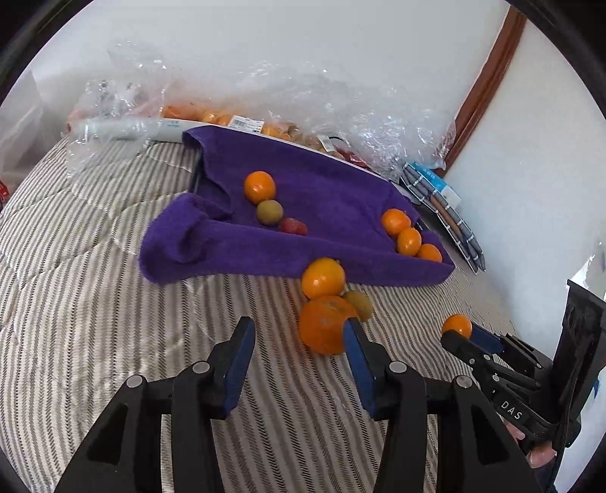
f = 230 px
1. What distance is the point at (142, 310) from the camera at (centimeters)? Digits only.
11.8
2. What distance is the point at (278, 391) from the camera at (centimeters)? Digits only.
12.2
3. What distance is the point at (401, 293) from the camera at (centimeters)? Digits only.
24.0
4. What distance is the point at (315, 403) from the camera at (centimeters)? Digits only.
12.4
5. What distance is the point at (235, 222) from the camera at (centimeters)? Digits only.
19.7
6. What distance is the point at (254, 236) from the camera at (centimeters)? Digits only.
15.2
